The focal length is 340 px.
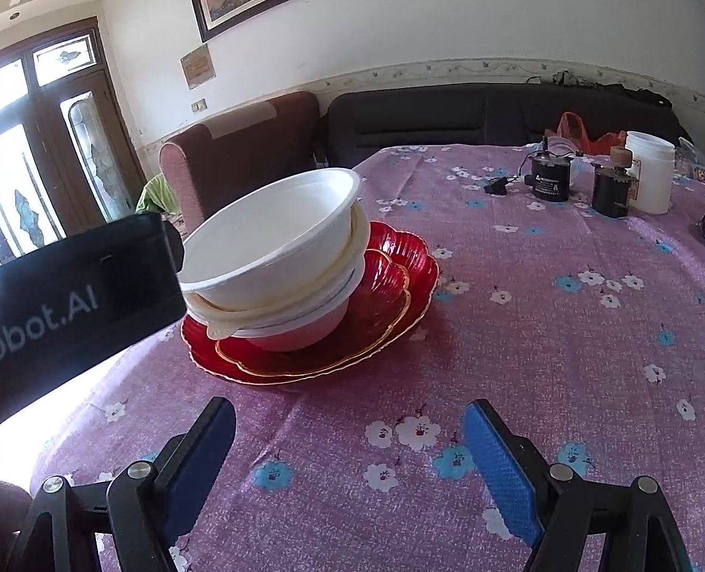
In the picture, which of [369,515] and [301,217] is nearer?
[369,515]

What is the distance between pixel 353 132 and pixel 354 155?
12.4 centimetres

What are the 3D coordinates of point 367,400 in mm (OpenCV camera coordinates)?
(10, 76, 216)

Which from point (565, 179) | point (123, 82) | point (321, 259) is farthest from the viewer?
point (123, 82)

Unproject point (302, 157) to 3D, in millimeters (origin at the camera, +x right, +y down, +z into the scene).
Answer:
(-265, -699, 1725)

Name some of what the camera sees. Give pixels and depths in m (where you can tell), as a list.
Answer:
- bowls (274, 255): 0.167 m
- white jar (650, 178)

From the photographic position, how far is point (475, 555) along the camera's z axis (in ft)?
0.388

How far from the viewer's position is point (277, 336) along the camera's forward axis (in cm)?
22.1

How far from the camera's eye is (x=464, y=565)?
115mm

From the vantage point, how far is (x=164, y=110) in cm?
231.7

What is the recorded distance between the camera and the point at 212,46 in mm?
1801

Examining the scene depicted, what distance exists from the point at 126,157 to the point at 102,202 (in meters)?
0.511

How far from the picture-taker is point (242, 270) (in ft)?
0.549

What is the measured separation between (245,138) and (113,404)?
55.12 inches

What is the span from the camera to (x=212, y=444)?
0.088 metres

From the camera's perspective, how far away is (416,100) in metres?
1.430

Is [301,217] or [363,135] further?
[363,135]

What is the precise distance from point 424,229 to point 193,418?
0.312 metres
